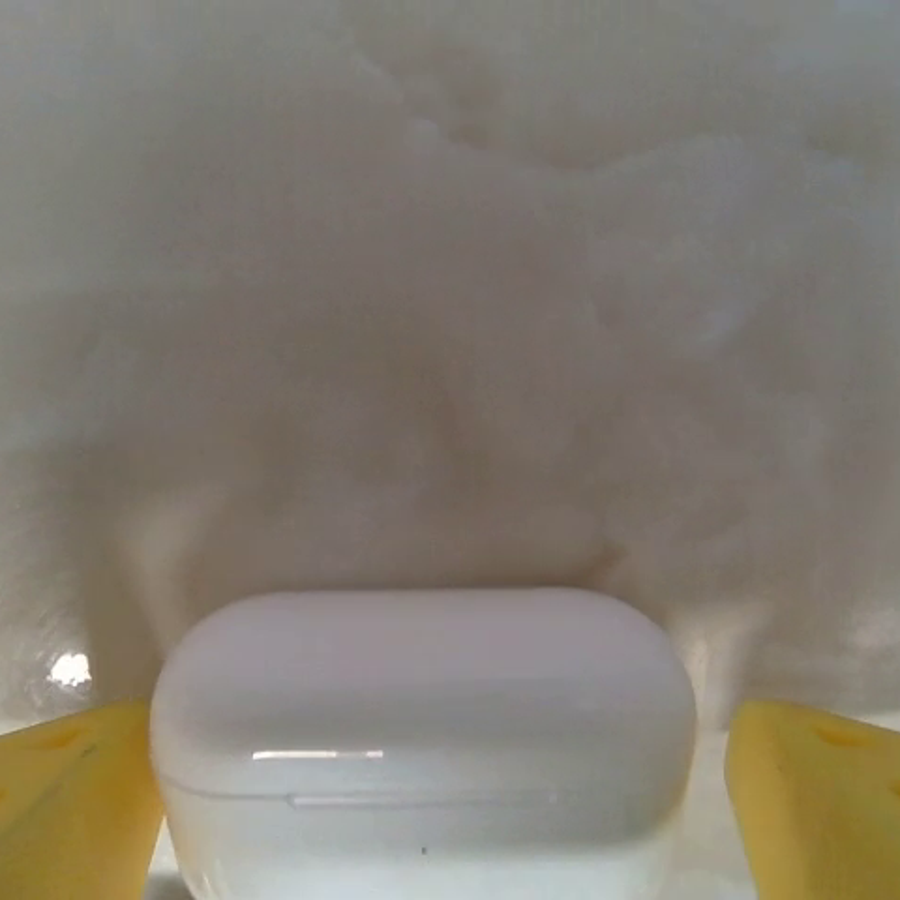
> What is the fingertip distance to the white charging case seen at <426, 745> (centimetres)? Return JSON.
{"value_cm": 2.1}
